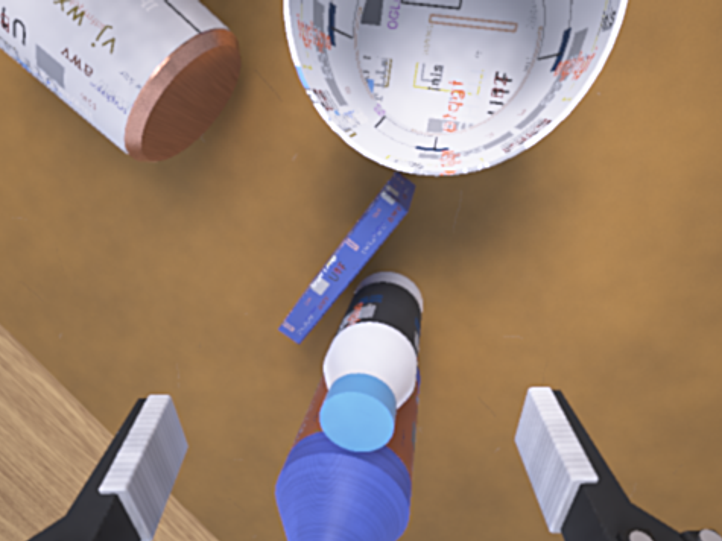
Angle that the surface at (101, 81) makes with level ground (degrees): 6
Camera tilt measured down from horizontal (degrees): 66
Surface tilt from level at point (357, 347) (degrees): 68
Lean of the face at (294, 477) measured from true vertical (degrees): 33
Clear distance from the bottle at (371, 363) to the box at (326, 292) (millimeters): 11
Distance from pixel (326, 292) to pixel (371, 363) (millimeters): 44
